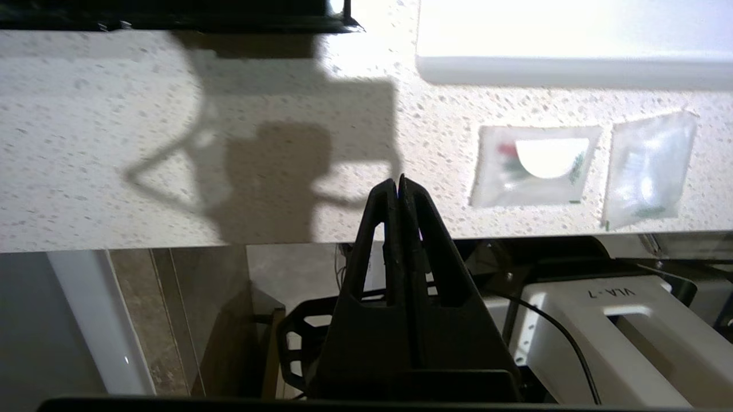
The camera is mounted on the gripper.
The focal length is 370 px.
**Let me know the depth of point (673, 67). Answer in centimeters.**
Approximately 27.6cm.

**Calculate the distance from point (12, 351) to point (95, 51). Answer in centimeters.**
That's roughly 120.3cm.

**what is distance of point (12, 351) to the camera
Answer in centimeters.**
Looks like 99.7cm.

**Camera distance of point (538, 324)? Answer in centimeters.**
Maybe 48.1cm.

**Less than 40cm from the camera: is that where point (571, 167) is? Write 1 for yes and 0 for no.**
1

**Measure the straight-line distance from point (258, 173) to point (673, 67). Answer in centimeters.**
Close to 31.7cm.

